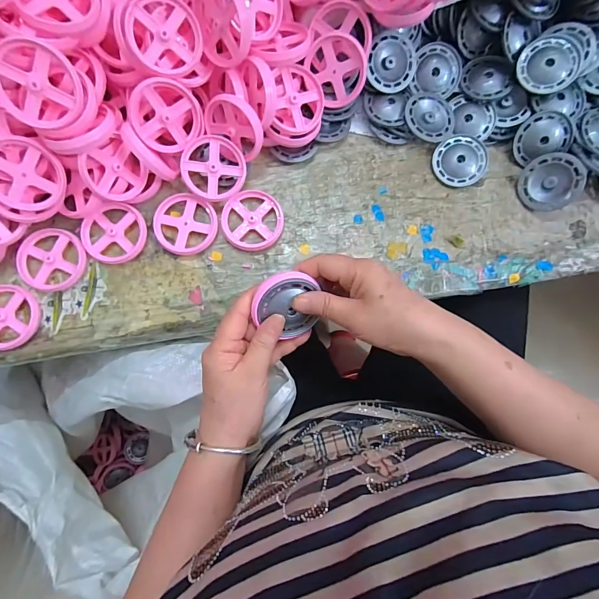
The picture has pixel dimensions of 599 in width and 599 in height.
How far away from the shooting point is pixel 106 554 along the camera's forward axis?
446mm

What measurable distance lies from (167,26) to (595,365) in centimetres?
139.6

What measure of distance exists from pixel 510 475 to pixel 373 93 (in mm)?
384

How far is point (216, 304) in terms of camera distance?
1.226 feet

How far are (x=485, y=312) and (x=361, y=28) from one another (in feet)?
1.118

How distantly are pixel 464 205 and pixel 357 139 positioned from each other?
142 mm

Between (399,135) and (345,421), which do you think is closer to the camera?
(345,421)

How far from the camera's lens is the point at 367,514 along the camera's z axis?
0.695ft

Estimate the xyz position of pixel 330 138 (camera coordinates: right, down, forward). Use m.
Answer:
(0.034, -0.177, 0.389)

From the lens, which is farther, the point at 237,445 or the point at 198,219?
the point at 198,219

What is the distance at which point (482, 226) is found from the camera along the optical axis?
0.391 meters

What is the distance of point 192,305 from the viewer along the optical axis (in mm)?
372

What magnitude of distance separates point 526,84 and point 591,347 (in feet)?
3.511

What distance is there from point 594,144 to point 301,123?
316mm

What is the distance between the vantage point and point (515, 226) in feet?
1.289

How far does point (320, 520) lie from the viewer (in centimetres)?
21.7

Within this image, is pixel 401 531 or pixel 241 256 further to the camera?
pixel 241 256

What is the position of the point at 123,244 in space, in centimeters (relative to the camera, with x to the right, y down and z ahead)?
(-18.5, -5.7, 37.4)

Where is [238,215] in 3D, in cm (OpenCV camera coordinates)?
(-6.6, -9.1, 38.4)

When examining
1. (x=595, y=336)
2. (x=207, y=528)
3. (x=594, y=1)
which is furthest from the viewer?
(x=595, y=336)

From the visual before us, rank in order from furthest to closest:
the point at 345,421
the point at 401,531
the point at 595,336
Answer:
the point at 595,336 → the point at 345,421 → the point at 401,531

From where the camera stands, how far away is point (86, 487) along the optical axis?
1.569 feet

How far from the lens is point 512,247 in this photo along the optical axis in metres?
0.388
